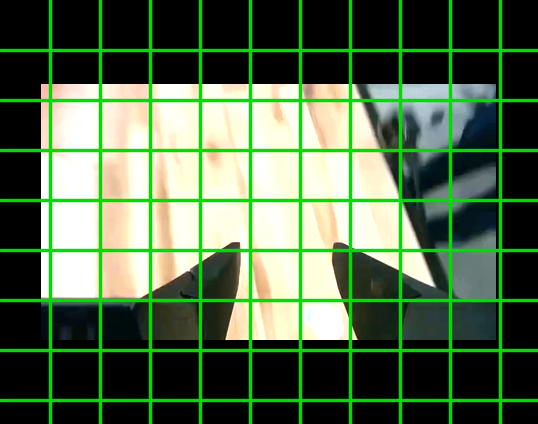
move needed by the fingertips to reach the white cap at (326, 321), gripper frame Right 5.8 cm, then down 16.3 cm, then forward 12.1 cm.
